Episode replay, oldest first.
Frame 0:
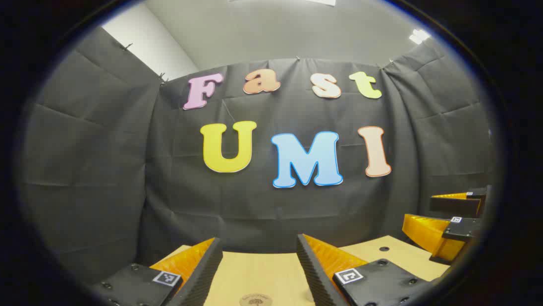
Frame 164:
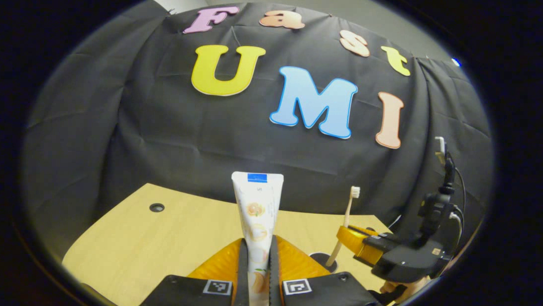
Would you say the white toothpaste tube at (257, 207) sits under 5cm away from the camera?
No

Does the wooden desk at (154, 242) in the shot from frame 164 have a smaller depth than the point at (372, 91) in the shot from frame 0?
Yes

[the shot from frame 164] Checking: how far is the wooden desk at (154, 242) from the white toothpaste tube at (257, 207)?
46.4cm

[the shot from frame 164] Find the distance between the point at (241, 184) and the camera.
10.2cm

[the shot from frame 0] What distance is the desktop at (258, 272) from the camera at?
50.7cm

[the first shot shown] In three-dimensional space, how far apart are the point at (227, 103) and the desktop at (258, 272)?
117.7cm

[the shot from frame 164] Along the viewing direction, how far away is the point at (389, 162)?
86.3cm

